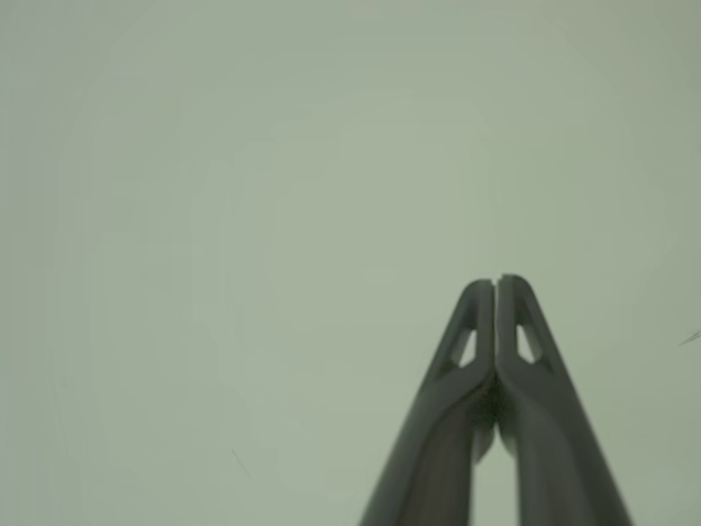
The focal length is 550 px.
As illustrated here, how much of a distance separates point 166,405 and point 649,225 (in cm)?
59.6

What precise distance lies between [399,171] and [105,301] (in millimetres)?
332

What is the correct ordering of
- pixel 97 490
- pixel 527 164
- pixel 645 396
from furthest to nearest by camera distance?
pixel 97 490 → pixel 645 396 → pixel 527 164

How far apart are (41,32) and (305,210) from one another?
250mm

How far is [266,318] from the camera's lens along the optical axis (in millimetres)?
637

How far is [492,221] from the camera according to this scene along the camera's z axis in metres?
0.567

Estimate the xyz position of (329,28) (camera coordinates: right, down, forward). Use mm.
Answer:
(-15, -197, 479)

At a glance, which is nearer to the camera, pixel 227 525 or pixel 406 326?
pixel 406 326

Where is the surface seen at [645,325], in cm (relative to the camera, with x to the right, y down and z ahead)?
(36.5, 7.7, 63.2)

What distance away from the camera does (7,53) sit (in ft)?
1.645

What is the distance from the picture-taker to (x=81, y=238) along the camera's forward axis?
58.9 centimetres

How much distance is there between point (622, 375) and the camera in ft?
2.227

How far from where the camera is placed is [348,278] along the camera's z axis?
612 mm

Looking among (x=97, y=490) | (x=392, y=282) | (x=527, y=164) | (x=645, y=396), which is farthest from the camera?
(x=97, y=490)

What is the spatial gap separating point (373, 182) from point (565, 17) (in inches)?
9.10

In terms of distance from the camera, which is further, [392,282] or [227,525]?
[227,525]

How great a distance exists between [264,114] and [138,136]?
0.364ft

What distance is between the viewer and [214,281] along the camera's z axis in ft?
2.017

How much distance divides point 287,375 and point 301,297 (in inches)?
4.53

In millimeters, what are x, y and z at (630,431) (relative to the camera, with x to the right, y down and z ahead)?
(404, 245, 738)

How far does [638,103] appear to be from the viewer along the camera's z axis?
48.7 cm

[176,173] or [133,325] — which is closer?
[176,173]

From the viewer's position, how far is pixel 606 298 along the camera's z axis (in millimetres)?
614
